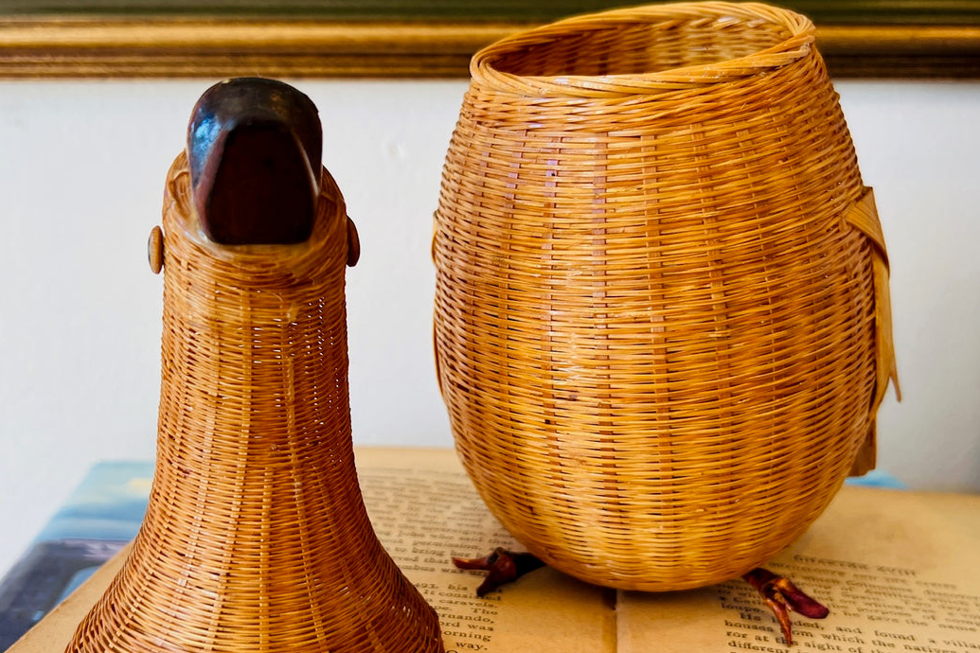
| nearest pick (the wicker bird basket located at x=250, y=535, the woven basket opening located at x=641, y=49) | the wicker bird basket |
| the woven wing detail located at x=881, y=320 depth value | 30.8 cm |
